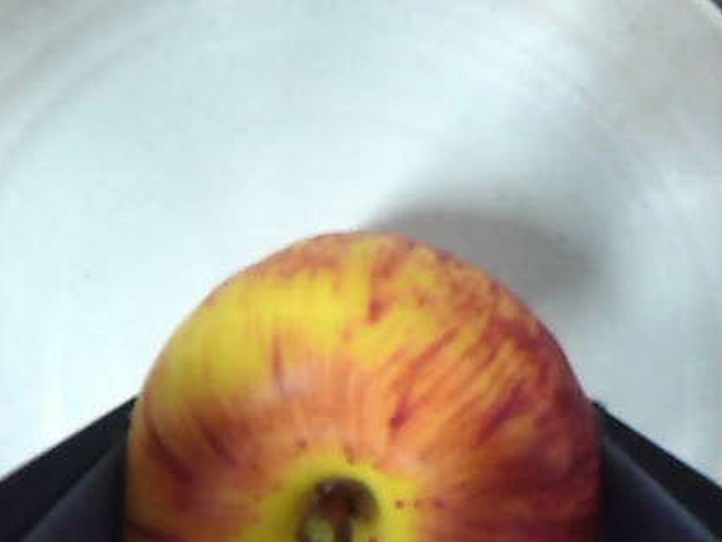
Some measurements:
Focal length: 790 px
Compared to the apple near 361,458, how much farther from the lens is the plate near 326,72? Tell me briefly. Something like 6.9 cm.
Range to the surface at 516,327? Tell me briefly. The camera is 10.0 cm from the surface at 516,327.
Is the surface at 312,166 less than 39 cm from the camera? Yes.
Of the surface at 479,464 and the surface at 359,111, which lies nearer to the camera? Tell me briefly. Should be the surface at 479,464.
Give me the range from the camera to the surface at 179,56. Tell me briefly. 16.2 cm from the camera.
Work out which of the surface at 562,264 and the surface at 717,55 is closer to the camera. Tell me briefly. the surface at 717,55
